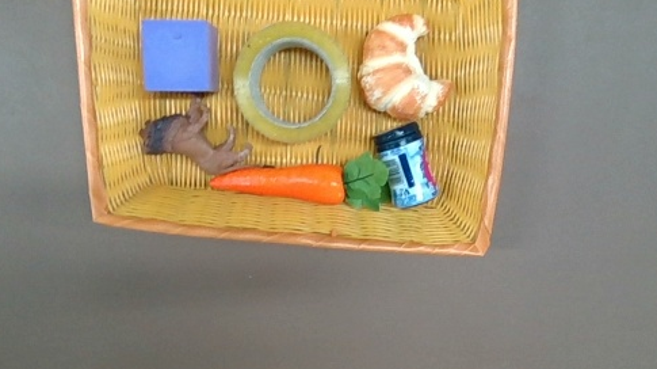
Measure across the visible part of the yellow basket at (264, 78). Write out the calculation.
Real size ≈ 39.8 cm
Edges: (79, 64), (509, 98)
Apparent size = √((509 - 79)² + (98 - 64)²) = 431 px
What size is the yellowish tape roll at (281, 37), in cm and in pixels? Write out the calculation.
Real size ≈ 11.4 cm
Edges: (291, 22), (291, 143)
Apparent size = 143 - 22 = 121 px
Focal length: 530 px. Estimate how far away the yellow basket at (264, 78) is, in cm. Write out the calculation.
Depth = focal length · real size / apparent size = 530 · 39.8 / 431 = 48.9 cm
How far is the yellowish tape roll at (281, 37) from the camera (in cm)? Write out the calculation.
Depth = focal length · real size / apparent size = 530 · 11.4 / 121 = 49.9 cm
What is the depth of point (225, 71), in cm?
54.3
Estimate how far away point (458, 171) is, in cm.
56.0
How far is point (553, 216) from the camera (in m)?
0.578
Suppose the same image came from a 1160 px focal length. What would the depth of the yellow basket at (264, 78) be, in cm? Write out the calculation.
Depth = focal length · real size / apparent size = 1160 · 39.8 / 431 = 107.1 cm
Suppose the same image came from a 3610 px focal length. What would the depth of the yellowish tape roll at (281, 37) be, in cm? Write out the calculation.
Depth = focal length · real size / apparent size = 3610 · 11.4 / 121 = 340.1 cm
